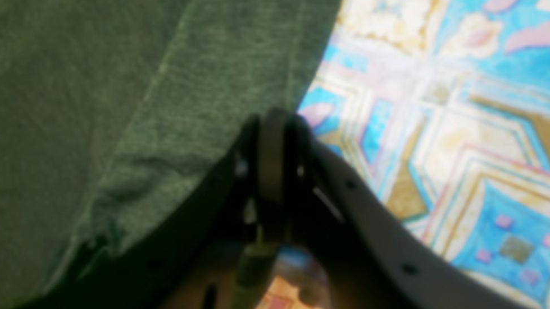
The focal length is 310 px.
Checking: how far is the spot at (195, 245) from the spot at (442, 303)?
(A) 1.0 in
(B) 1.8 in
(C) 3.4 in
B
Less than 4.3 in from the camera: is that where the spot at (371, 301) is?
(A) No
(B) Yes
B
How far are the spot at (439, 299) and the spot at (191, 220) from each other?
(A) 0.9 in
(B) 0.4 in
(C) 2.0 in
C
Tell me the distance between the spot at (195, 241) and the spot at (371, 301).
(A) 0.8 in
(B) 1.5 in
B
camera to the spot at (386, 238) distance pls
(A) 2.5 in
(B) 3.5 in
A
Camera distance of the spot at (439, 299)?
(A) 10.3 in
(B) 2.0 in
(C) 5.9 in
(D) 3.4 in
B
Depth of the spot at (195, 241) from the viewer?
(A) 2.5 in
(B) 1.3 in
A
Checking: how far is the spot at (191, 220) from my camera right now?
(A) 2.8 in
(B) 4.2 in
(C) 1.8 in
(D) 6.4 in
A
